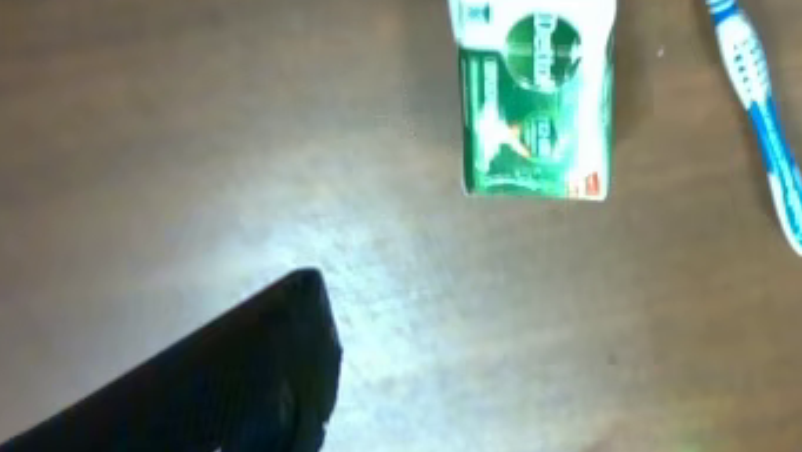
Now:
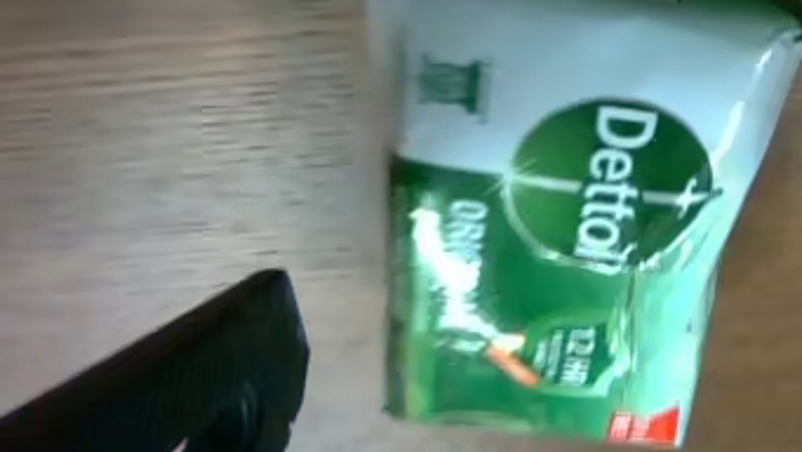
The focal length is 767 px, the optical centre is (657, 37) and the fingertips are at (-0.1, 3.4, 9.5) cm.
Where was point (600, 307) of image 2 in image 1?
[549, 109]
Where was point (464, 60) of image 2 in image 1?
[482, 4]
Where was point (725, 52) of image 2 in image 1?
out of view
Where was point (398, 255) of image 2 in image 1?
[464, 92]
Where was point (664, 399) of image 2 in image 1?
[589, 165]
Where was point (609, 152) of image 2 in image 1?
[540, 36]
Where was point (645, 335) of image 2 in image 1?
[571, 124]
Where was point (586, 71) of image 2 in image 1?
[528, 3]
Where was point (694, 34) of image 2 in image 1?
out of view
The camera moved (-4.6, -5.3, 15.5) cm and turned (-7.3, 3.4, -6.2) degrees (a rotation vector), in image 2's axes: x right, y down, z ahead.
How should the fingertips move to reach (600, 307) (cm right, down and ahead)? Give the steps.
In image 1: (549, 109)
Lens distortion: small
Corrected for the turn = (549, 109) rotated by (7.3, -3.4, 6.2) degrees = (501, -3)
Parallax in y = -3 − 307 = -310 px
Pixels from centre = -3 − 37 = -40 px
Depth = (focal length × move down − pixels from centre × move ahead) ÷ parallax = (767 × (-5.3) − (-40) × 15.5) ÷ (-310) = (-4065.1 − (-620)) ÷ (-310) = -3445.1 ÷ (-310) = 11.1 cm
Right of the camera = (x − centre x) × depth ÷ focal length = (600 − 657) × 11.1 ÷ 767 = -0.8 cm
Down from the camera = (y − centre y) × depth ÷ focal length = (307 − 37) × 11.1 ÷ 767 = 3.9 cm
Offset = (right, down, depth) − fingertips = (-0.8, 3.9, 11.1) − (-0.1, 3.4, 9.5) = (-0.7, 0.5, 1.6) cm
Between the fingers? maybe
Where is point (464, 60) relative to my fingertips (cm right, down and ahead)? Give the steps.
In image 1: (482, 4)
Lens distortion: small
Corrected for the turn = (482, 4) rotated by (7.3, -3.4, 6.2) degrees = (440, -118)
Parallax in y = -118 − 60 = -178 px
Pixels from centre = -118 − 37 = -155 px
Depth = (focal length × move down − pixels from centre × move ahead) ÷ parallax = (767 × (-5.3) − (-155) × 15.5) ÷ (-178) = (-4065.1 − (-2402.5)) ÷ (-178) = -1662.6 ÷ (-178) = 9.3 cm
Right of the camera = (x − centre x) × depth ÷ focal length = (464 − 657) × 9.3 ÷ 767 = -2.3 cm
Down from the camera = (y − centre y) × depth ÷ focal length = (60 − 37) × 9.3 ÷ 767 = 0.3 cm
Offset = (right, down, depth) − fingertips = (-2.3, 0.3, 9.3) − (-0.1, 3.4, 9.5) = (-2.2, -3.1, -0.2) cm
Between the fingers? no
